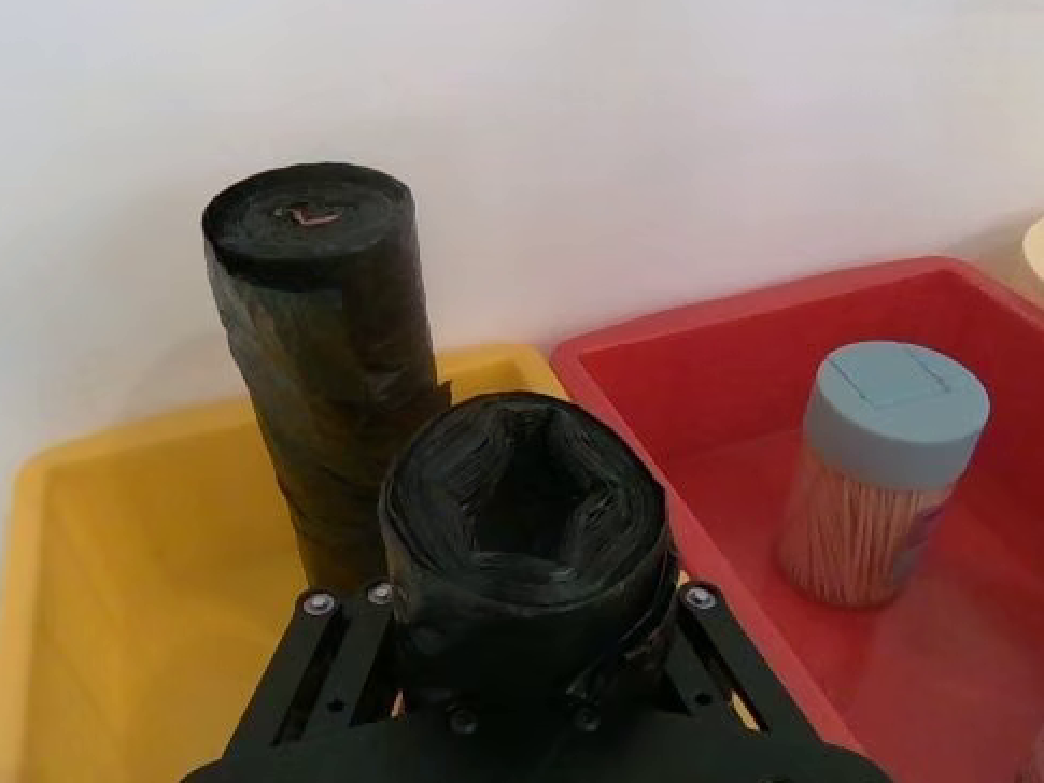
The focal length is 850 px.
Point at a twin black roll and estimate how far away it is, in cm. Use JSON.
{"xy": [319, 343], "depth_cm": 17.9}
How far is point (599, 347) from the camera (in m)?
0.321
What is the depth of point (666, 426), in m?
0.356
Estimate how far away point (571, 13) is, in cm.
24.8
